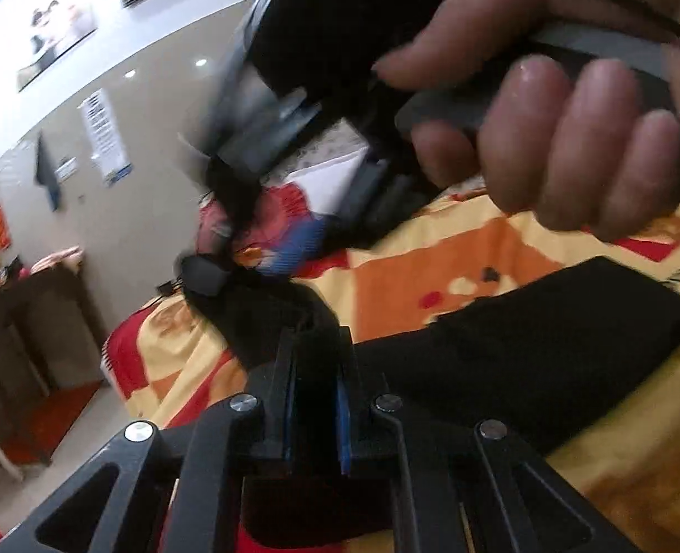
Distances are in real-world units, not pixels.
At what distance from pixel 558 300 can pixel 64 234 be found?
2.172m

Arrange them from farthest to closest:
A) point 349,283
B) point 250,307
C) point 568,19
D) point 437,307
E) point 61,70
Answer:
point 61,70 → point 349,283 → point 437,307 → point 250,307 → point 568,19

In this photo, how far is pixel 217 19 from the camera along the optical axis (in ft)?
4.056

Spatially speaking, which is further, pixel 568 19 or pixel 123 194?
pixel 123 194

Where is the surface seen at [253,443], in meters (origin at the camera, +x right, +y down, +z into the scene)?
(-0.021, 0.042, 0.077)

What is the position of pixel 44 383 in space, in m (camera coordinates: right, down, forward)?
(-2.011, 0.811, 1.626)

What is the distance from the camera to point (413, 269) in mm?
425

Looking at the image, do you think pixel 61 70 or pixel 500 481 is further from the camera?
pixel 61 70

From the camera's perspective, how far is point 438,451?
0.227ft

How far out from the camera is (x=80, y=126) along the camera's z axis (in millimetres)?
1337

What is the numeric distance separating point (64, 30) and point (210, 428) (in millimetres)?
2473

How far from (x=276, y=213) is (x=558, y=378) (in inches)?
38.20

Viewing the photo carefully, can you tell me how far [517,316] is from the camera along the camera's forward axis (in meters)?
0.212

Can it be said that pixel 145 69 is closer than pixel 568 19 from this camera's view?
No

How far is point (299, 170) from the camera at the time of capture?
3.719 feet

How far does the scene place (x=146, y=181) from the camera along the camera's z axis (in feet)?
4.744

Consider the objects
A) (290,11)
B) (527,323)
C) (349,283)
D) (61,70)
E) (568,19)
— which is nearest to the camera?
(568,19)

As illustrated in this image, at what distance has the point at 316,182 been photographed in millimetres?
1053

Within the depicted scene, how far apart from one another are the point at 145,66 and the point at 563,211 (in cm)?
188.8

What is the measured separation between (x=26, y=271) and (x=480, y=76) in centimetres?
240.0

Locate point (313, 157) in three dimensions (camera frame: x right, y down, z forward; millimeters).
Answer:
(-91, -413, 1143)

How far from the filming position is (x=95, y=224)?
148.9 cm

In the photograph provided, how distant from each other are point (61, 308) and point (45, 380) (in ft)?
2.305
